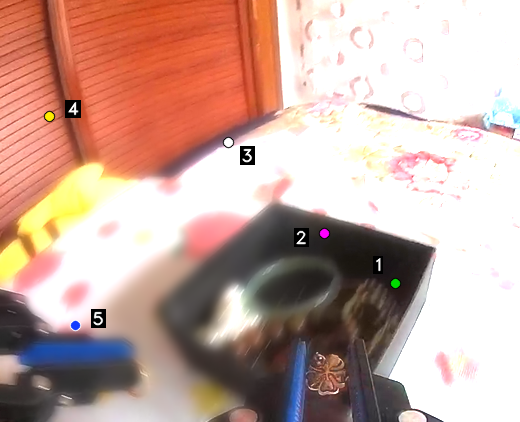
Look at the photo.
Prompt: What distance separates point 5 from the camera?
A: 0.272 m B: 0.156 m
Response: A

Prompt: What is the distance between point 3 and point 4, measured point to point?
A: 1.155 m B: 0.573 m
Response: B

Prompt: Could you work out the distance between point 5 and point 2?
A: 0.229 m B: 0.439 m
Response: A

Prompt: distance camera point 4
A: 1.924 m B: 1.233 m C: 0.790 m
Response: C

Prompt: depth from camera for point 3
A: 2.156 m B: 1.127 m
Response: B

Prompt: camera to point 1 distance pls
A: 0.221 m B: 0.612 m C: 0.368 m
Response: A

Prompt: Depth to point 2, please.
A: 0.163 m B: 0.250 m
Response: B

